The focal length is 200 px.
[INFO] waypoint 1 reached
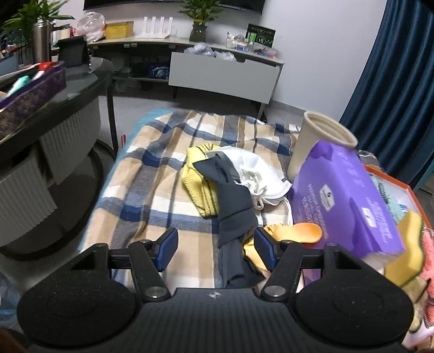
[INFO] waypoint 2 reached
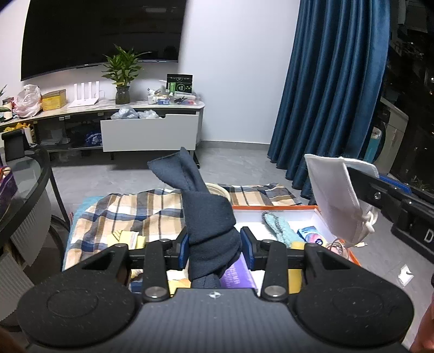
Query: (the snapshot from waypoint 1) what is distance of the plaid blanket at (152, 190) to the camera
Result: 0.195 meters
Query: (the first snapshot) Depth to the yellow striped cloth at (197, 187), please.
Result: 0.192 meters
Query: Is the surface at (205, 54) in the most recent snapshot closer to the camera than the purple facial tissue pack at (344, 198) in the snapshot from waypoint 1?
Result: no
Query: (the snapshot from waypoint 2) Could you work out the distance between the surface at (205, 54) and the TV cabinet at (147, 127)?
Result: 0.629 meters
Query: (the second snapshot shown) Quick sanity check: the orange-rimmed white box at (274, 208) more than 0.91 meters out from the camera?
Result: no
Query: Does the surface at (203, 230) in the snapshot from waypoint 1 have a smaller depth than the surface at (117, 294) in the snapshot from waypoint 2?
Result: no
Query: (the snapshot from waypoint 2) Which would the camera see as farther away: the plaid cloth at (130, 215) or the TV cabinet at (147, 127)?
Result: the TV cabinet
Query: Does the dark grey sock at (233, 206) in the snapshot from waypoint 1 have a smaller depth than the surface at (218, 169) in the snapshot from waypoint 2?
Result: yes
